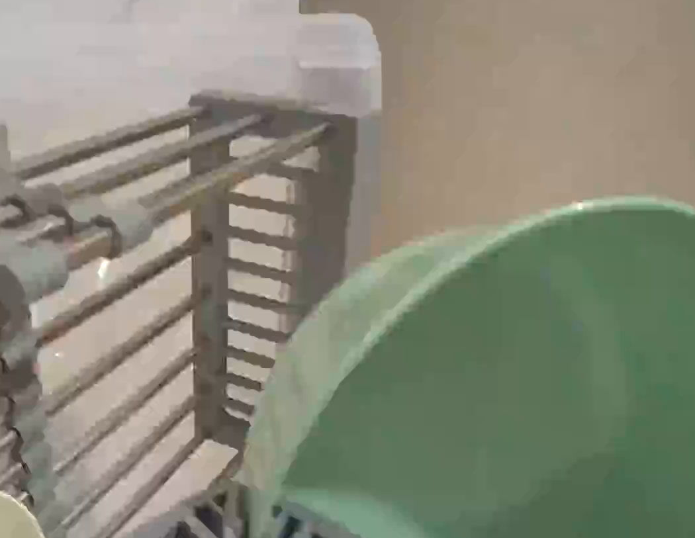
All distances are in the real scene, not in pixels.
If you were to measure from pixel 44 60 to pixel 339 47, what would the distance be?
0.24 metres

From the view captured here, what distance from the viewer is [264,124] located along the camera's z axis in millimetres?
309

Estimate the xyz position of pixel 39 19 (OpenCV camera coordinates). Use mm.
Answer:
(-195, -165, 392)

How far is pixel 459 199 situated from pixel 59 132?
645 millimetres

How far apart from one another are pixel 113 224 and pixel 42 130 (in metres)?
0.30

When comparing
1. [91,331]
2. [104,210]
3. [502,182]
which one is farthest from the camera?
[502,182]

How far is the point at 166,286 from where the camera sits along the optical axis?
61.2cm

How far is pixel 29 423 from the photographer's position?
0.23 metres

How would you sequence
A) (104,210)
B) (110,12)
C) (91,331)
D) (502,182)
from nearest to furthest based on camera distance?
1. (104,210)
2. (110,12)
3. (91,331)
4. (502,182)

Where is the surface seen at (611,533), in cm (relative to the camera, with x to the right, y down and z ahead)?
(7.8, 7.6, 18.5)

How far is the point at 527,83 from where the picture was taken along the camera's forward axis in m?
0.87

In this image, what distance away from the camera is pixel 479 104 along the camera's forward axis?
903mm

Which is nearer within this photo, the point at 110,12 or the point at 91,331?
the point at 110,12

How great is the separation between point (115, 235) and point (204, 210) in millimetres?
172

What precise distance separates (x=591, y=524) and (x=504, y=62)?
2.552 ft

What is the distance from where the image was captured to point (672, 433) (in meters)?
0.18

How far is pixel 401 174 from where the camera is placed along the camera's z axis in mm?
980

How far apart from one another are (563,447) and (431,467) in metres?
0.04

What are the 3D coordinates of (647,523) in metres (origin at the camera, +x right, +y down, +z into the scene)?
(0.087, 0.071, 0.181)

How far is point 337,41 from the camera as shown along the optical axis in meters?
0.27

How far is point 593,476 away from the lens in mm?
188

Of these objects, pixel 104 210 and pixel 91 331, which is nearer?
pixel 104 210
